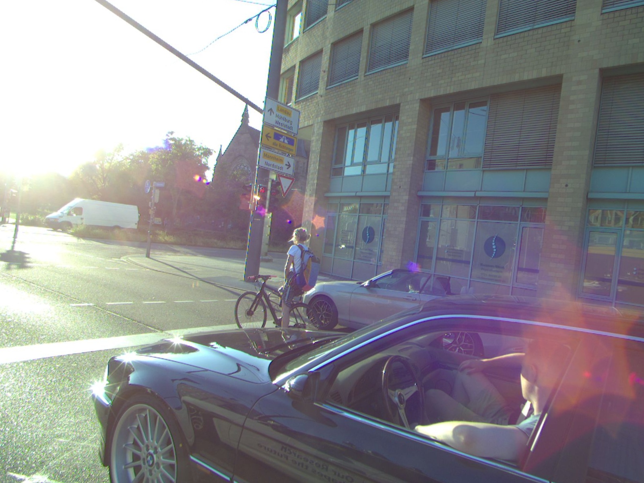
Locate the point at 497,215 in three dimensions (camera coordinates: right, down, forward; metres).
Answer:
(6.89, -0.98, 15.21)

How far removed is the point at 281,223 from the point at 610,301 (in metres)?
54.9

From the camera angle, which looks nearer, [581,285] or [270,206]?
[581,285]

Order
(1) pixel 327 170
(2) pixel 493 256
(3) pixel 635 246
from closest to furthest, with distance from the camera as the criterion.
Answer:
1. (3) pixel 635 246
2. (2) pixel 493 256
3. (1) pixel 327 170

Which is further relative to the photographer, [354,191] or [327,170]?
[327,170]

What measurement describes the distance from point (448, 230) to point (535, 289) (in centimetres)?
345

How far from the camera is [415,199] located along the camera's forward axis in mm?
14476

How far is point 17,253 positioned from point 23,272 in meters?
5.25

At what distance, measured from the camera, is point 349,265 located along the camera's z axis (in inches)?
680

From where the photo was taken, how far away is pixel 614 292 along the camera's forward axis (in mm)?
10309

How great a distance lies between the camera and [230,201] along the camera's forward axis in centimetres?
5590

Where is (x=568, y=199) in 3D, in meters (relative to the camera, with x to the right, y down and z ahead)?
(6.76, -1.11, 10.55)

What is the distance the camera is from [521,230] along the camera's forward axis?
11992mm

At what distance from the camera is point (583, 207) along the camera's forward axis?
33.9 feet

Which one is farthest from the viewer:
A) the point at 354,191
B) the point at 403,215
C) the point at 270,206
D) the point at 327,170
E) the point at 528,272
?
the point at 270,206

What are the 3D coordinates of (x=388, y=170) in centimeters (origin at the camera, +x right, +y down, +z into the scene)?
(269, -274, 1600)

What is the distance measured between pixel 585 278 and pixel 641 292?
1321 millimetres

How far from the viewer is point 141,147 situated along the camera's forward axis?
63.1 m

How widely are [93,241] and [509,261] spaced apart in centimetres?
2316

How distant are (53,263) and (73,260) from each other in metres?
1.44

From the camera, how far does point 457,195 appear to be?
13.3 metres

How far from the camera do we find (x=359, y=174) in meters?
19.6

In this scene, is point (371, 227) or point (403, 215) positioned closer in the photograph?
point (403, 215)
